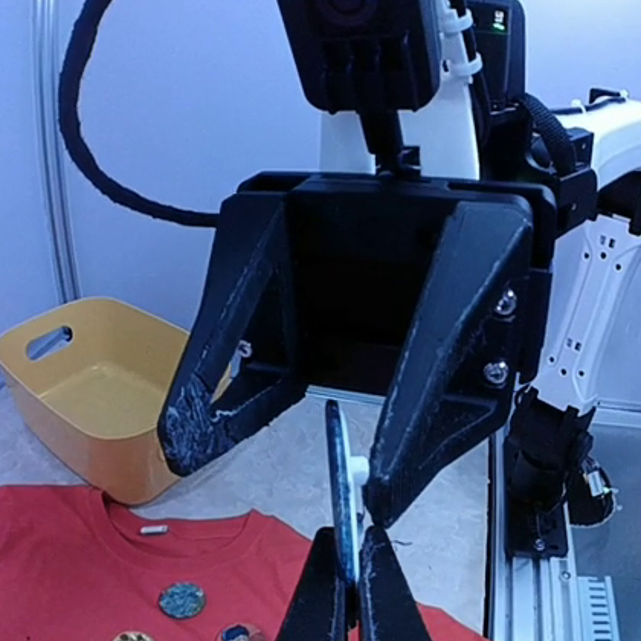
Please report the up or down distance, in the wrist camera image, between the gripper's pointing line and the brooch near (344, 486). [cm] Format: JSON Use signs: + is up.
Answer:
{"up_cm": 1.3}
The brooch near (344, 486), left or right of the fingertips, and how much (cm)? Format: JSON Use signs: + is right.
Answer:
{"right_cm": -0.1}
